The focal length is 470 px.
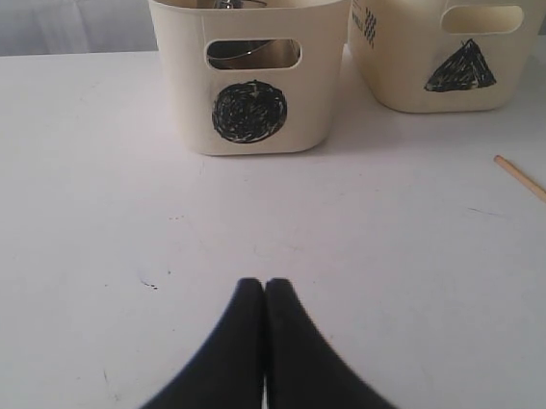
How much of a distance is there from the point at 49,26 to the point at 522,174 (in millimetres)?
666

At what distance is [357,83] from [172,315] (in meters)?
0.40

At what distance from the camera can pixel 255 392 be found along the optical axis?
73 mm

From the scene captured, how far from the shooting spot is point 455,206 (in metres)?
0.40

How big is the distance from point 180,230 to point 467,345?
0.706ft

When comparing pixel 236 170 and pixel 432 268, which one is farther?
pixel 236 170

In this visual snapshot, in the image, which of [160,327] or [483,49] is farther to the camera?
[483,49]

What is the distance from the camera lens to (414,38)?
46.7 centimetres

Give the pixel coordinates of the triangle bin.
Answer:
(460, 68)

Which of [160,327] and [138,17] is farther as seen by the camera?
[138,17]

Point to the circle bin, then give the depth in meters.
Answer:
[250,112], 0.417 meters

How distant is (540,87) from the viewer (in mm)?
586

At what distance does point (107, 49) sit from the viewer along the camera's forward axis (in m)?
0.73

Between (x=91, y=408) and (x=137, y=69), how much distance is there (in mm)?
473

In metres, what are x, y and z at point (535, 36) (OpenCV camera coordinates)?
(0.261, -0.168, 0.478)

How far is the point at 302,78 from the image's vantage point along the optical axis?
0.40m

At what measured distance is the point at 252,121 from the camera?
424 mm

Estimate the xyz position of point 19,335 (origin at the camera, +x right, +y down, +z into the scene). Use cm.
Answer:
(-15.7, 8.1, 29.5)

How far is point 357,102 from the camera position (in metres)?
0.55
